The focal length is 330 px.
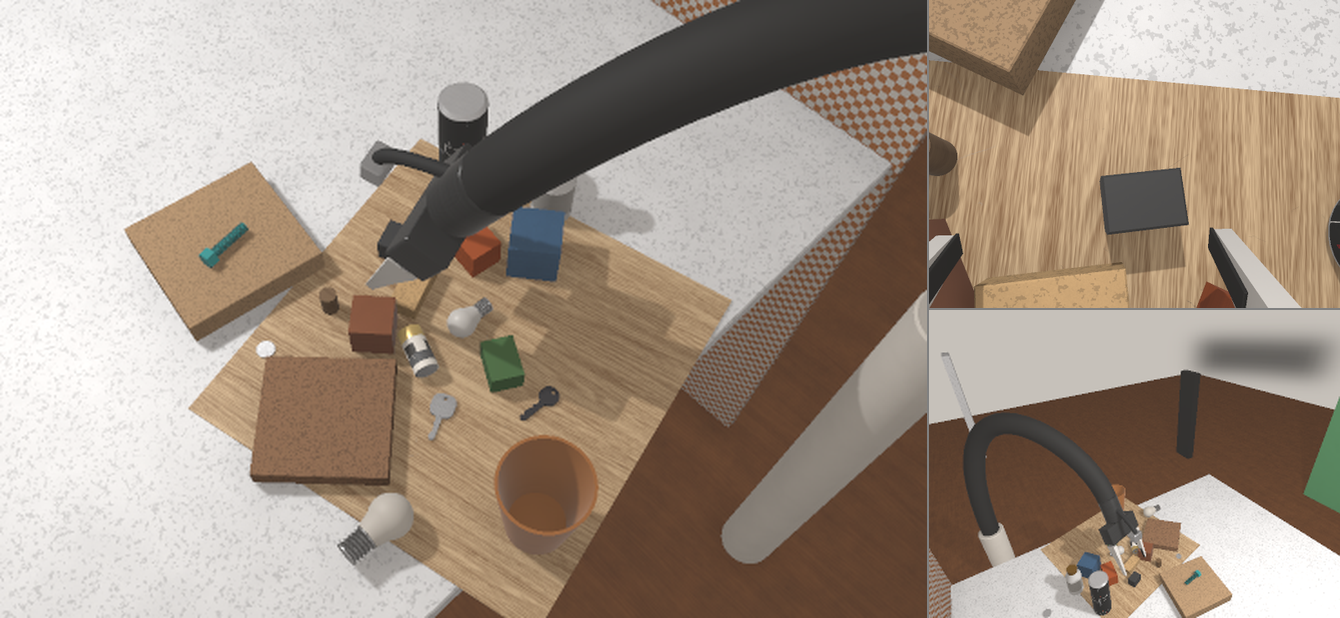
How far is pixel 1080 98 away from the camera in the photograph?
6.76 inches

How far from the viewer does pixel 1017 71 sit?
148 mm

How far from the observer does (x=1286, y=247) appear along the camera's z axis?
17.2 centimetres

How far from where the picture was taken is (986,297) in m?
0.13

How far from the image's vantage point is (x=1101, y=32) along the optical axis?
0.597ft

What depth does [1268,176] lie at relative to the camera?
0.18m

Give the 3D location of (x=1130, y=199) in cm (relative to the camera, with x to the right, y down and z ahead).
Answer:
(-0.2, 1.9, 13.8)

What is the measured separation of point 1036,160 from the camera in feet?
0.54

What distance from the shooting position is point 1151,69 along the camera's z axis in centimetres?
18.2

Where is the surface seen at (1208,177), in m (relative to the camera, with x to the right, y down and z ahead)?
(0.037, 0.012, 0.173)

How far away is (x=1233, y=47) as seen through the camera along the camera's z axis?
190 millimetres

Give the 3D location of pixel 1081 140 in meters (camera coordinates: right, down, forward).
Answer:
(-0.028, -0.007, 0.168)

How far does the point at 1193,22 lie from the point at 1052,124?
9.8 centimetres
